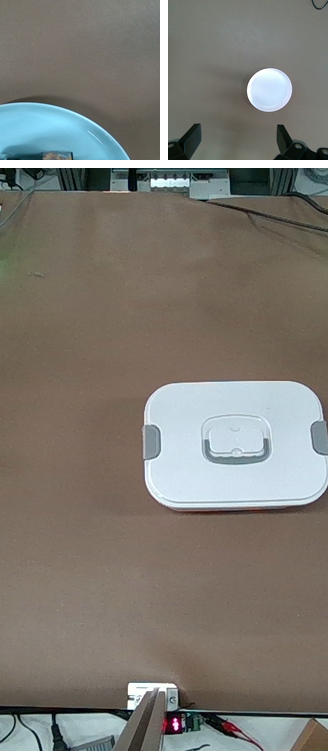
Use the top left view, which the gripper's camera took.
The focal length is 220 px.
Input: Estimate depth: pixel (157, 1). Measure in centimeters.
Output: 17.9 centimeters
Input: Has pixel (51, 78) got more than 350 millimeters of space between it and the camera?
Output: no
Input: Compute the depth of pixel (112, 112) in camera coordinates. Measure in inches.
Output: 7.4 inches
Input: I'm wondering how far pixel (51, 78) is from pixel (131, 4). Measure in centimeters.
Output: 8.5 centimeters
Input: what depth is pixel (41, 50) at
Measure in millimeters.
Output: 175 millimeters
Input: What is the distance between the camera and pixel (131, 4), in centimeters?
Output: 17.8 centimeters
